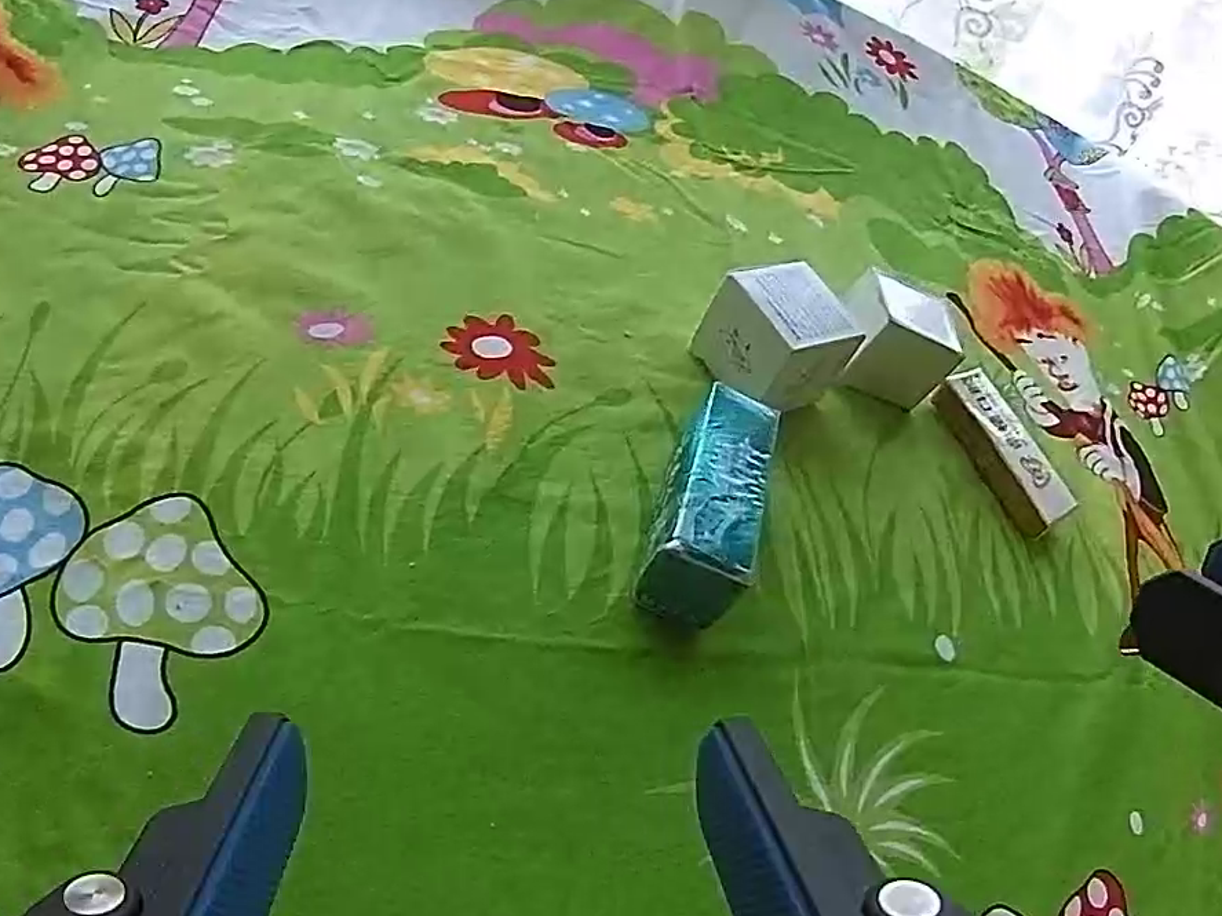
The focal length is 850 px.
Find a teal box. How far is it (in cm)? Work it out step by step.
Pixel: (708, 507)
Endpoints: (662, 498), (763, 528)
Size in the image = sqrt((763 - 662)**2 + (528 - 498)**2) = 105 px
Physical size ~ 3.1 cm
Distance = focal length * physical size / size in the image = 850 * 3.1 / 105 = 25.1 cm
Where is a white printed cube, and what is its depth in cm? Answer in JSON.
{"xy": [776, 328], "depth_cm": 27.4}
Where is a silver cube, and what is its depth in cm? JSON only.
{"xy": [903, 340], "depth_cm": 30.2}
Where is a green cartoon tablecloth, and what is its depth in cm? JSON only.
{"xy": [372, 657], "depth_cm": 21.9}
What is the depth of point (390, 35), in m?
0.410
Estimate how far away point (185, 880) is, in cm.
7.8
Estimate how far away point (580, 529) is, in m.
0.258
